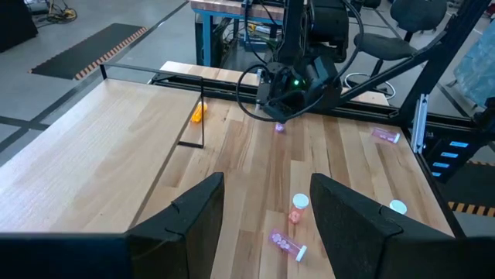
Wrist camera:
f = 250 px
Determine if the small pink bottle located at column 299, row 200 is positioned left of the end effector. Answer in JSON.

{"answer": false}

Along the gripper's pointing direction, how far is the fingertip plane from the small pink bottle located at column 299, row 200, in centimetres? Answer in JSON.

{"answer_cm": 27.5}

